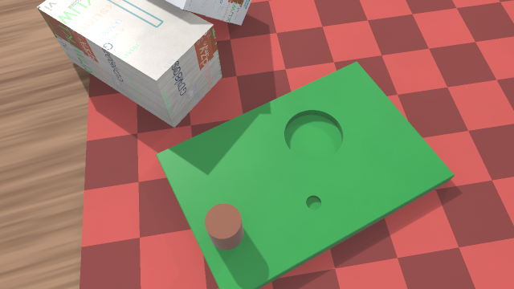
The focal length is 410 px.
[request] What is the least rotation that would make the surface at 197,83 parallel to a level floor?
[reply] 90°.
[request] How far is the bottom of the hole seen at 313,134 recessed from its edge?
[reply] 0.007 metres.
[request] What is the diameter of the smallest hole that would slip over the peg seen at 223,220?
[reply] 0.022 metres.
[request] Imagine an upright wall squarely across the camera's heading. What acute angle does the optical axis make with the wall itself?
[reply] 29°.
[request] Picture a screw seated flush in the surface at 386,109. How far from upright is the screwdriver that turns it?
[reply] 0°.
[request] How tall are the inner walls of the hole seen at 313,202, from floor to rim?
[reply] 0.004 metres.
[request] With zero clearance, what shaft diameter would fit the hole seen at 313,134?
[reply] 0.042 metres.
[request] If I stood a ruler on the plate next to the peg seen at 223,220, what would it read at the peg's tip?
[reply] 0.025 metres.
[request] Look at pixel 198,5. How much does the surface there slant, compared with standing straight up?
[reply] 0°.
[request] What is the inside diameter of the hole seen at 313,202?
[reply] 0.010 metres.
